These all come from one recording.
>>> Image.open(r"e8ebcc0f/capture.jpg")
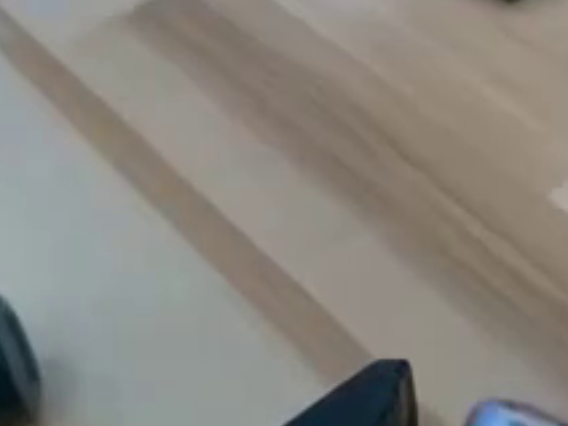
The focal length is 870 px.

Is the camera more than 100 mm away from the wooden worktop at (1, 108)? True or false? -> True.
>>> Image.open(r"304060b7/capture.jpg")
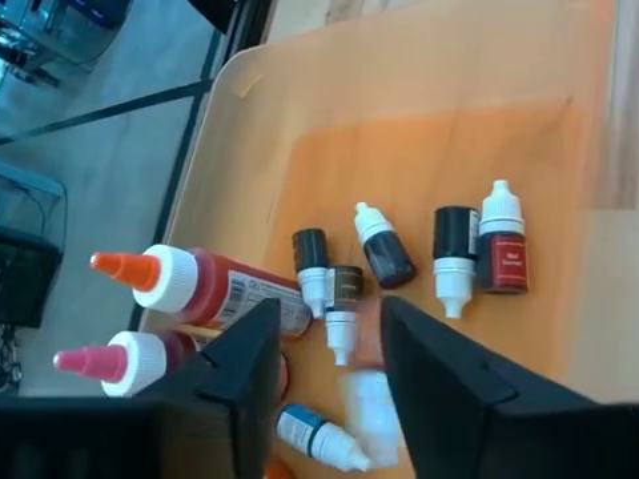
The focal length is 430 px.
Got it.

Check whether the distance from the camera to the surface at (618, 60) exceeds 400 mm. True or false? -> False.
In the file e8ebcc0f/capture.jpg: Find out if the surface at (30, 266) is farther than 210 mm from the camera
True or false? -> False.
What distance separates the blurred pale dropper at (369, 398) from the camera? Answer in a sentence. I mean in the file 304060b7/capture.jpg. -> Looking through the camera, the blurred pale dropper at (369, 398) is about 205 mm away.
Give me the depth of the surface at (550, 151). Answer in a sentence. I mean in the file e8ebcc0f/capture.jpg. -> As far as I can tell, the surface at (550, 151) is 158 mm from the camera.
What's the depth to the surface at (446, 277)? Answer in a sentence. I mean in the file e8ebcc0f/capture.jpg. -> The distance between the lens and the surface at (446, 277) is 144 mm.
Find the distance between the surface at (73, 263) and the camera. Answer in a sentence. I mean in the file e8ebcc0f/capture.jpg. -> The camera sees the surface at (73, 263) at a depth of 160 mm.
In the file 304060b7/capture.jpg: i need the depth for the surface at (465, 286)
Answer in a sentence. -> From where the picture was taken, the surface at (465, 286) is about 178 mm away.
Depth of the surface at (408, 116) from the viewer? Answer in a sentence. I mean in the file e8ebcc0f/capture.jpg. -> The depth of the surface at (408, 116) is 169 mm.
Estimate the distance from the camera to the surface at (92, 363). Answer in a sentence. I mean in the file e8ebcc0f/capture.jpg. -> The camera is separated from the surface at (92, 363) by 147 mm.
